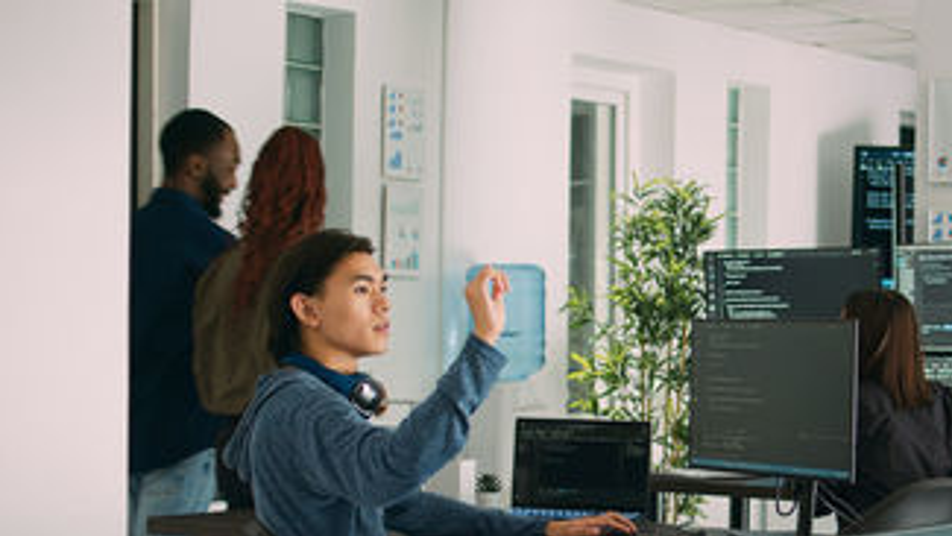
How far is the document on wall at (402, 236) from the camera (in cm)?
757.4
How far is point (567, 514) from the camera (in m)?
4.328
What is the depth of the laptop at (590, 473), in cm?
433.6
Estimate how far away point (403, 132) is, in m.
7.562
